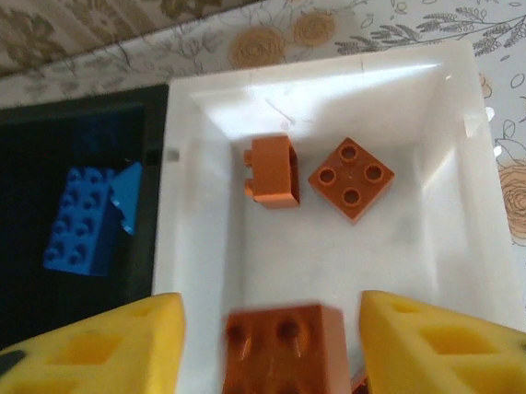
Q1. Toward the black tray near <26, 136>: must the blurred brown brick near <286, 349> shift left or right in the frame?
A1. left

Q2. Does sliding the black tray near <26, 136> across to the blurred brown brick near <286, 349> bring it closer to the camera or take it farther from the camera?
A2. closer

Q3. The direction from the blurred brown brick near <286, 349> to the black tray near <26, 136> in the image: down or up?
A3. up

